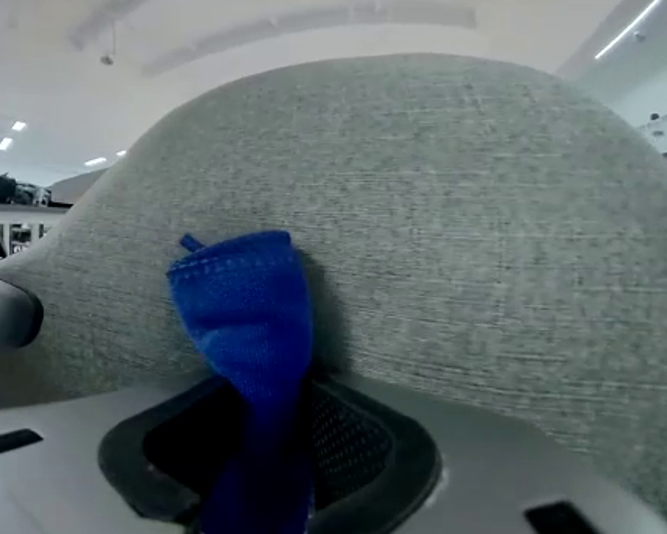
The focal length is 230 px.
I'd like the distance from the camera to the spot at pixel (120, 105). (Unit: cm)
The camera is 254.9 cm from the spot at pixel (120, 105).
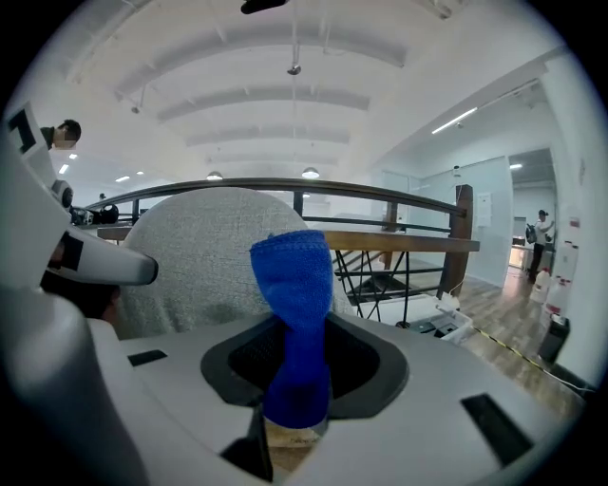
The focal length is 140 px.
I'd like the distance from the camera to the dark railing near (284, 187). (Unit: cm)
The camera is 82.7 cm from the dark railing near (284, 187).
